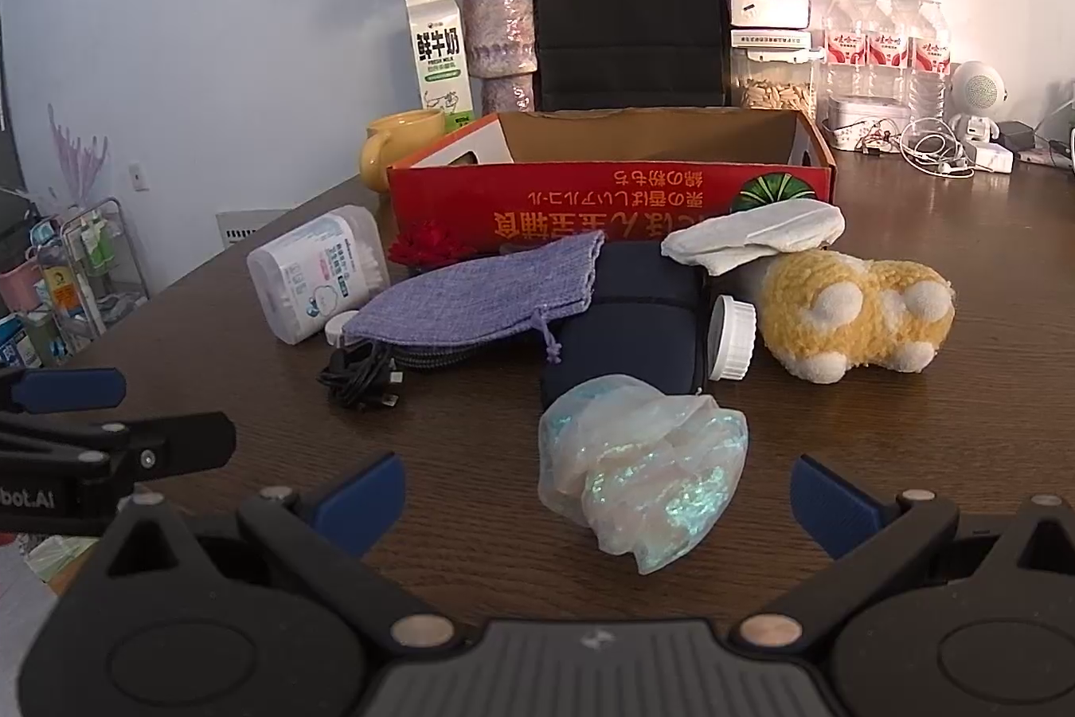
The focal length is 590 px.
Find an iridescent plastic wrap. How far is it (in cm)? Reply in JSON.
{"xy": [644, 467], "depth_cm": 17.1}
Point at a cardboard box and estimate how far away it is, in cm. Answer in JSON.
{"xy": [525, 179], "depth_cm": 40.1}
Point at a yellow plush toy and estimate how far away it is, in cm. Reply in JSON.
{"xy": [830, 312], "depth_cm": 24.7}
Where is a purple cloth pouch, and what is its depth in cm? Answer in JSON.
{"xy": [489, 298], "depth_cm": 32.8}
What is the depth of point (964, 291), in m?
0.35
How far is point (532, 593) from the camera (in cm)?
18.7
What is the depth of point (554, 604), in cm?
18.3
